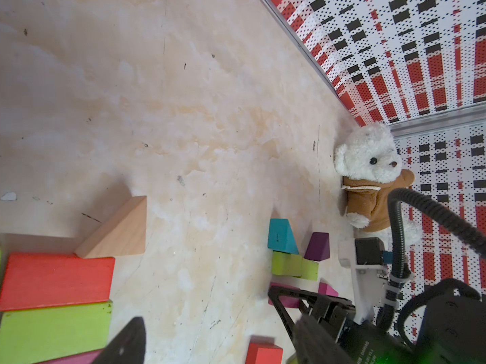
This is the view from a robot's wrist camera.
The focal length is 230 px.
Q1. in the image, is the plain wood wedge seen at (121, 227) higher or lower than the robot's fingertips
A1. higher

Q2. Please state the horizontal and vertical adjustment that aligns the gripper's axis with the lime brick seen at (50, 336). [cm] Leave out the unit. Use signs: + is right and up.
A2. (-10.5, -4.7)

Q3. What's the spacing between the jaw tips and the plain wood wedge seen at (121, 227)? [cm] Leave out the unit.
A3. 9.9

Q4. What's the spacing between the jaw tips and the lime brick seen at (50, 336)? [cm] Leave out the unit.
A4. 11.8

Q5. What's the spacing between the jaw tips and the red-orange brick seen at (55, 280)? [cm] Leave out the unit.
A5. 11.4

